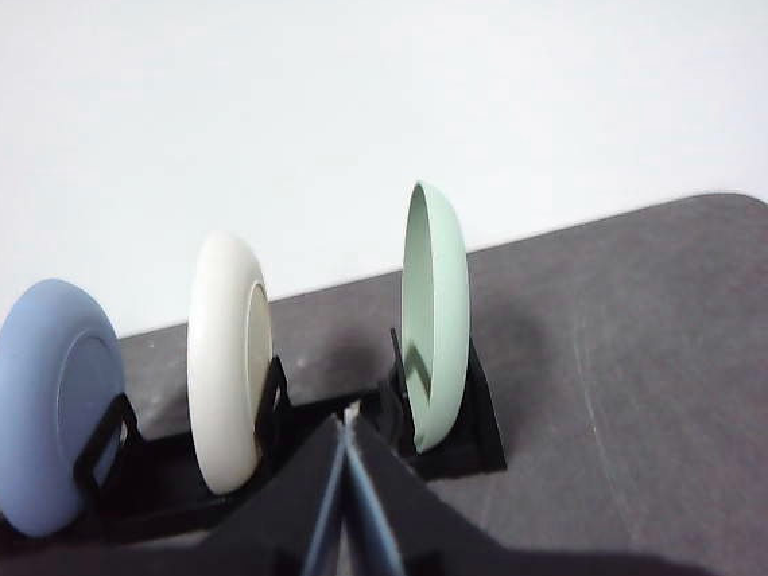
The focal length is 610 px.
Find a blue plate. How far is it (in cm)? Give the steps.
Location: (57, 369)
Edges: (6, 517), (85, 293)
Apparent size = sqrt((85 - 6)^2 + (517 - 293)^2) = 238 px
Actual size: about 16.9 cm
Depth = focal length * actual size / apparent size = 610 * 16.9 / 238 = 43.3 cm
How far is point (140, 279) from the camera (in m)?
0.826
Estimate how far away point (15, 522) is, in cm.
42.3
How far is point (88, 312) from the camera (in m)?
0.477
